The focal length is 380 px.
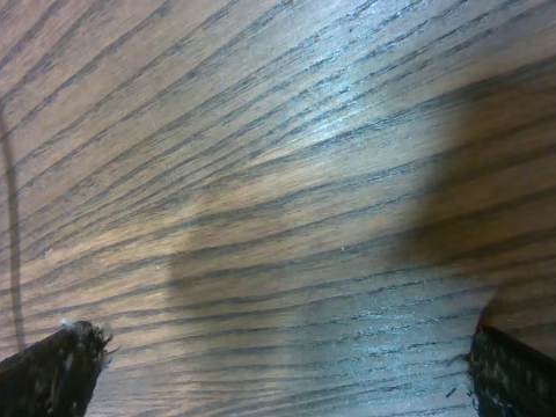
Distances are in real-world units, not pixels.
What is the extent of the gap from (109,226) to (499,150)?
0.382ft

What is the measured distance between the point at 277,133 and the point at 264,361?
0.239ft

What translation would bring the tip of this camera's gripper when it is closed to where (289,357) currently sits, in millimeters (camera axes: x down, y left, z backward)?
(12, 0, -22)

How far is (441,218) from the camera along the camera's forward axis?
0.089m

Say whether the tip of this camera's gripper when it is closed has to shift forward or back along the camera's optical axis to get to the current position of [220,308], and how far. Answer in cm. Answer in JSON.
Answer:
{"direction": "forward", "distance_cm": 2.6}

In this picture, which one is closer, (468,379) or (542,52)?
(542,52)

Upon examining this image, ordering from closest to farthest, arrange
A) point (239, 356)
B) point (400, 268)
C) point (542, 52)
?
point (542, 52) → point (400, 268) → point (239, 356)

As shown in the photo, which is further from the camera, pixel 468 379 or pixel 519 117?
pixel 468 379

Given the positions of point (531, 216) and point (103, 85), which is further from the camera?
point (103, 85)

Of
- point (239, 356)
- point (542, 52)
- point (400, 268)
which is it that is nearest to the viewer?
point (542, 52)

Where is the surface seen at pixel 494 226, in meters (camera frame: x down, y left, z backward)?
(0.004, -0.050, -0.085)

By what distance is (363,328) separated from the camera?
0.105m

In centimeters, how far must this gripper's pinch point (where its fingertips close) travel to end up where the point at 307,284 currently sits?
1.9

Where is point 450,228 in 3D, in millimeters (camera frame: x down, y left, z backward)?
(5, -41, -89)

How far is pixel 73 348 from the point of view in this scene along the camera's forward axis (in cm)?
8.4

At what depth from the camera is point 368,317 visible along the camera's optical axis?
0.339ft

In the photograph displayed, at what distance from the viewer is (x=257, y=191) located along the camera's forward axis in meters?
0.104

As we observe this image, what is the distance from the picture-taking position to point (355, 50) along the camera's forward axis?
85 mm

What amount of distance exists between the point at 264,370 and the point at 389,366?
0.133 ft

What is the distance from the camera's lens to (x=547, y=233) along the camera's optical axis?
8.1cm

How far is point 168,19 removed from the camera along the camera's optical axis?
98mm

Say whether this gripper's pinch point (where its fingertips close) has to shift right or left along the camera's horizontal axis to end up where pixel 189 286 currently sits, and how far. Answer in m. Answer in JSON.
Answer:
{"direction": "left", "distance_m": 0.032}

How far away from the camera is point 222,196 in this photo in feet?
0.356

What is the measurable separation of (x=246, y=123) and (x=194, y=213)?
0.033m

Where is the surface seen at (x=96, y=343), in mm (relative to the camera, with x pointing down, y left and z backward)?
(34, 45, -95)

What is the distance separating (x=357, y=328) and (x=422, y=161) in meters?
0.050

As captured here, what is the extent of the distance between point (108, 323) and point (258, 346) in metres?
0.061
